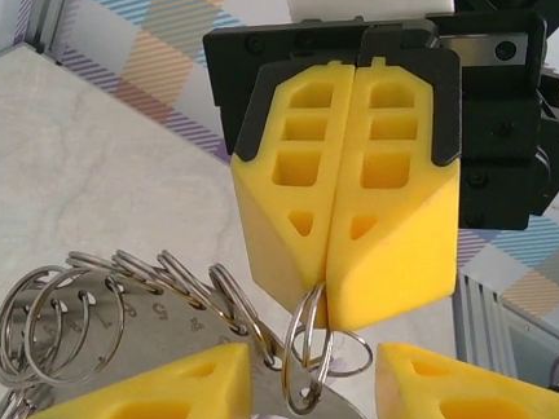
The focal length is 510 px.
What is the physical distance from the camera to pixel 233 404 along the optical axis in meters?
0.078

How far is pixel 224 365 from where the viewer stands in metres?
0.082

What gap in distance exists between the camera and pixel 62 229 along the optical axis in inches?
20.71

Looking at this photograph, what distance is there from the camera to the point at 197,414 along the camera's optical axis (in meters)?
0.069

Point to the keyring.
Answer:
[97,312]

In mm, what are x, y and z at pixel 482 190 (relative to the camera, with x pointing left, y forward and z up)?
(-64, 157, 6)

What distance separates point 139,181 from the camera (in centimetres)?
62.1

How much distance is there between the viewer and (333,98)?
120 millimetres

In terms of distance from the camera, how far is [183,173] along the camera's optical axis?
667 mm

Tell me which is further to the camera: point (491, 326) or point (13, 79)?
point (491, 326)

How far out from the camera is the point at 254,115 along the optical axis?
0.405ft

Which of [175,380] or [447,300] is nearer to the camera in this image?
[175,380]

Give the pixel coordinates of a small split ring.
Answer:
(309, 321)

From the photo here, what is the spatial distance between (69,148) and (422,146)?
570 millimetres

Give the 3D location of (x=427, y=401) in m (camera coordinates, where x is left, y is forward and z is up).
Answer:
(-0.020, 0.069, -0.026)

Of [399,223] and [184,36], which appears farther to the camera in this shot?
[184,36]

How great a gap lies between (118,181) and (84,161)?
4.5 centimetres

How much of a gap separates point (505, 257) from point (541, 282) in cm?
7.9
